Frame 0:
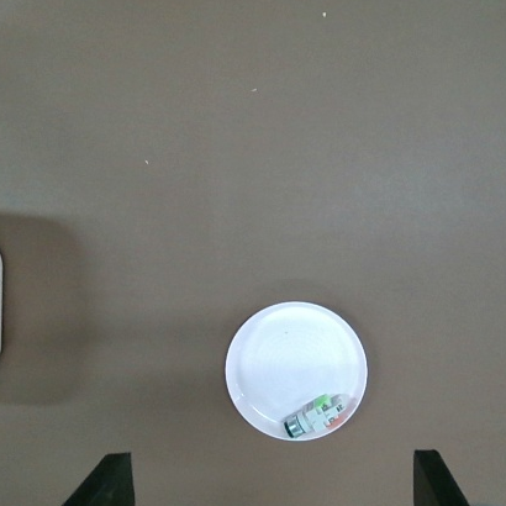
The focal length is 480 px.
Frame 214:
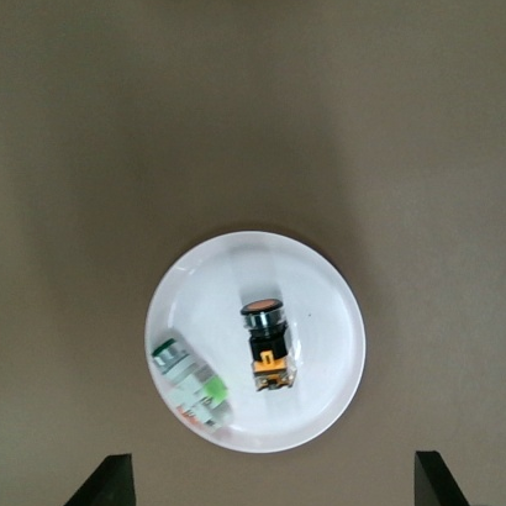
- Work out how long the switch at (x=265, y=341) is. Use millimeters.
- around 71 millimeters
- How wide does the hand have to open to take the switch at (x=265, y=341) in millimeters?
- around 28 millimeters
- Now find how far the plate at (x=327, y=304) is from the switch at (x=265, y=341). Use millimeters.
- around 60 millimeters
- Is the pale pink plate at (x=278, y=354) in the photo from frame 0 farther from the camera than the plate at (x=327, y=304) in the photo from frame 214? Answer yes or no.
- yes
